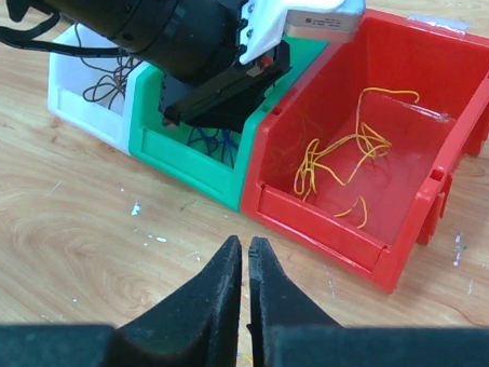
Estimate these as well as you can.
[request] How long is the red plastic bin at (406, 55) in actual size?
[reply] 18.2 cm.
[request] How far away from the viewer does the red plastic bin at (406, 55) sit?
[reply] 35.6 cm.
